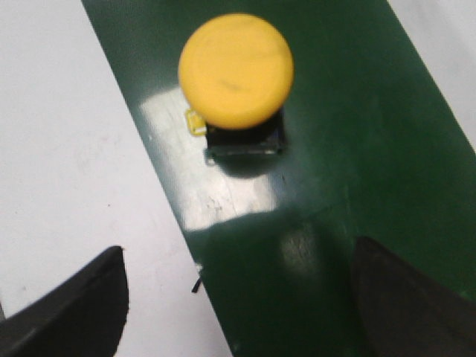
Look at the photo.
required gripper move to reach the yellow button @ column 236, row 67 (mm) ... 3 to the left, 61 up and 20 forward
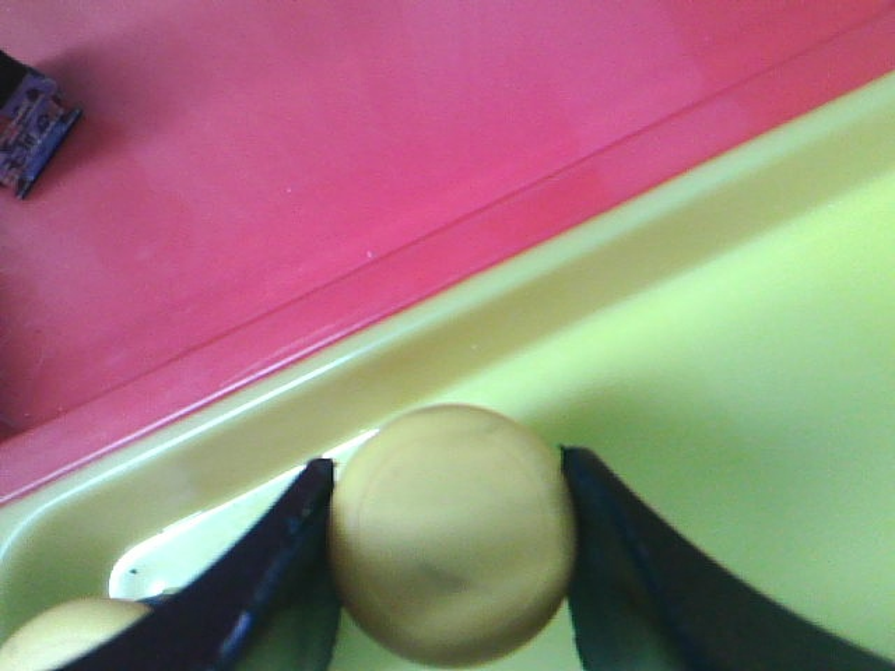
required gripper move to reach the small circuit board @ column 38, row 119 (mm) ... 119 to the left, 55 up and 107 forward
